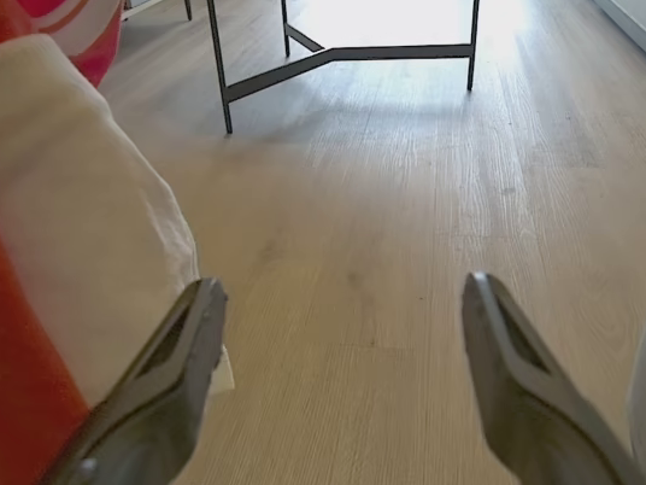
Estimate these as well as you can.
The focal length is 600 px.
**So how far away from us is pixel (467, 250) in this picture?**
Roughly 100.8cm from the viewpoint.

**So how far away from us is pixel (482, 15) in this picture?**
Roughly 230.3cm from the viewpoint.

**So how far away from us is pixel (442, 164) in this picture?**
Roughly 127.4cm from the viewpoint.

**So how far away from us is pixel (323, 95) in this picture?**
Roughly 167.1cm from the viewpoint.

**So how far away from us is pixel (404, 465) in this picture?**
Roughly 68.2cm from the viewpoint.

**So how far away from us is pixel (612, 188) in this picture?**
Roughly 113.0cm from the viewpoint.

